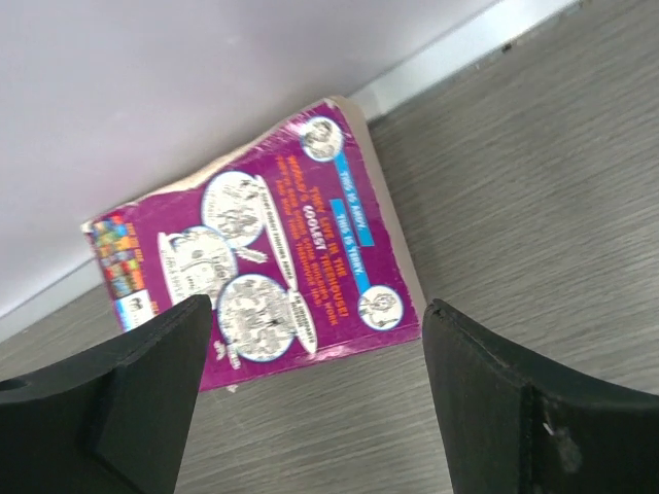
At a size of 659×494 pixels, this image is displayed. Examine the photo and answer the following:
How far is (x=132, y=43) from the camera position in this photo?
6.26 inches

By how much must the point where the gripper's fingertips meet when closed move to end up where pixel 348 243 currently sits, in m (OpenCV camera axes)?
(0.015, -0.022, 0.075)

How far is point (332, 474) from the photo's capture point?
265 mm

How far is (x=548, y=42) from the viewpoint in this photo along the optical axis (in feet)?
0.697

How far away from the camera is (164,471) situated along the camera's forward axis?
10.7cm

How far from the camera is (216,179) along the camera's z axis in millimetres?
252

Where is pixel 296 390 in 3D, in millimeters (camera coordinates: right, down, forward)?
(-21, 88, 273)

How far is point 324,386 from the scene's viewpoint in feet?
0.868

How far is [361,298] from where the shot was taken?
22.3 cm

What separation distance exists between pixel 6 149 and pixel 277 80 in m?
0.123

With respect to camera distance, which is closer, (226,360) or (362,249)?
(362,249)

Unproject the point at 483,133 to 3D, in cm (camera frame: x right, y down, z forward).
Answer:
(7.7, -5.7, 22.5)

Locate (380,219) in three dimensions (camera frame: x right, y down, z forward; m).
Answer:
(0.025, -0.013, 0.216)

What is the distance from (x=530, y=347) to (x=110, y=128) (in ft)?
0.741

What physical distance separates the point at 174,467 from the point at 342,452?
16.8 cm

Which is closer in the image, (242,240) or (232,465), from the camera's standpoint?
(242,240)

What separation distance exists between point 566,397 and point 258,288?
0.638ft

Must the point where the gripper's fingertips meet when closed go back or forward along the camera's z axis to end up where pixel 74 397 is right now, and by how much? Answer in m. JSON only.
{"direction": "back", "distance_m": 0.081}

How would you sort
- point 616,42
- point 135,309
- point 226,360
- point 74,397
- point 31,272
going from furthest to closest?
point 31,272, point 135,309, point 226,360, point 616,42, point 74,397

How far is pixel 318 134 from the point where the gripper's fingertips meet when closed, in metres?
0.107

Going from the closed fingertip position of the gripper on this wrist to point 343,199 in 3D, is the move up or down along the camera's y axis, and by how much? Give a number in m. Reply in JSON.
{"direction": "up", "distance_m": 0.044}

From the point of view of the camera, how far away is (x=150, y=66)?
0.175 meters

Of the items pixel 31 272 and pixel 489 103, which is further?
pixel 31 272

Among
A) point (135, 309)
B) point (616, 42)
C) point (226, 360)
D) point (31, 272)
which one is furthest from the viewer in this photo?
point (31, 272)

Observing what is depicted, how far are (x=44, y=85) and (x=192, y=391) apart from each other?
0.124m

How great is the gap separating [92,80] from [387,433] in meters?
0.225

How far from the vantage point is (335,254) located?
227 mm
